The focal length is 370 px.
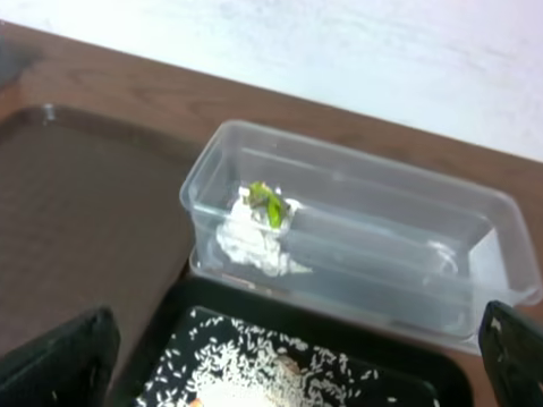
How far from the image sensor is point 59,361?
0.250 feet

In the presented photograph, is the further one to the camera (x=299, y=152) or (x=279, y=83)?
(x=279, y=83)

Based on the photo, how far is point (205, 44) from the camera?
61.6 centimetres

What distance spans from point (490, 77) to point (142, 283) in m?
0.55

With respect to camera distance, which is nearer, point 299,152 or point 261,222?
point 261,222

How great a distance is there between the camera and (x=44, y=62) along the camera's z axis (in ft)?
2.00

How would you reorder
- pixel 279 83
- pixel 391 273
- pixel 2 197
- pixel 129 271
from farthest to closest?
1. pixel 279 83
2. pixel 2 197
3. pixel 129 271
4. pixel 391 273

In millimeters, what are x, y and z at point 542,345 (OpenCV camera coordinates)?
(54, 28, 69)

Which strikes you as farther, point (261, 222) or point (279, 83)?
point (279, 83)

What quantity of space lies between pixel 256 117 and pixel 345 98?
15.6 centimetres

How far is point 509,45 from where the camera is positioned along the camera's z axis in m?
0.49

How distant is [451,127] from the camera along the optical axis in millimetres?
593

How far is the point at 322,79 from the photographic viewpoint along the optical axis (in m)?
0.60

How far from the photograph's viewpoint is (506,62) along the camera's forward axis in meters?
0.51

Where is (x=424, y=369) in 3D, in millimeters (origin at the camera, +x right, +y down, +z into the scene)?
(139, 150, 326)

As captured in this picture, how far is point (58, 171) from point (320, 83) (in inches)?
15.89

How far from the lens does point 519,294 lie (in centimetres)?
28.7

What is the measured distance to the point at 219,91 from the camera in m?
0.62

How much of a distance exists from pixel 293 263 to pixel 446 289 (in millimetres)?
135

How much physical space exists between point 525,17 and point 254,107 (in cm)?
39.7

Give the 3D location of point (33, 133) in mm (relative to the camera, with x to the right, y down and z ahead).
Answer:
(-307, -91, 488)

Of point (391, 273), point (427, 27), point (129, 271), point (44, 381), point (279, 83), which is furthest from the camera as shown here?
point (279, 83)

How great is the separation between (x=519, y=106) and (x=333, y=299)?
44.3 cm
